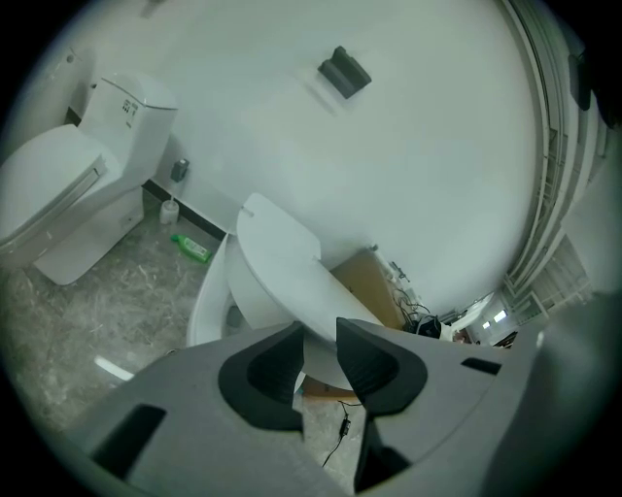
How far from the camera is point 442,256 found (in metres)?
1.075

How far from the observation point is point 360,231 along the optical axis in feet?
2.835

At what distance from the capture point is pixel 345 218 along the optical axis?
800 mm

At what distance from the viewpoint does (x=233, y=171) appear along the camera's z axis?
0.586 meters

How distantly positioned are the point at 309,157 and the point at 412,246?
2.983ft

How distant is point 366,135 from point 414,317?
0.869 m

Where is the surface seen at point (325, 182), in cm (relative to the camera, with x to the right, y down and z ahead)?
(3.9, -31.7, 65.7)

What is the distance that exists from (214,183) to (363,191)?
75.5cm

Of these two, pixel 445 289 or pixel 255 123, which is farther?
pixel 445 289

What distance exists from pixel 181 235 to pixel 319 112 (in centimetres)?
89.3

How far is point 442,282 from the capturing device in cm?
139.4

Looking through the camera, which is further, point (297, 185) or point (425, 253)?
point (425, 253)

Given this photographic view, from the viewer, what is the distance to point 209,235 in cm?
80.2

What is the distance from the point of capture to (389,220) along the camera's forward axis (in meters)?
0.817

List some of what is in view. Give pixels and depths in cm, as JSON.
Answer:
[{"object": "bowl", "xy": [199, 312], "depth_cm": 23.2}]

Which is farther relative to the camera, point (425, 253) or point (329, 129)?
point (425, 253)

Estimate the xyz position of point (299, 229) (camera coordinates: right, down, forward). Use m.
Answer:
(-0.079, -0.089, 0.669)

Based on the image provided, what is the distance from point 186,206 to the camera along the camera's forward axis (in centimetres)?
66.5
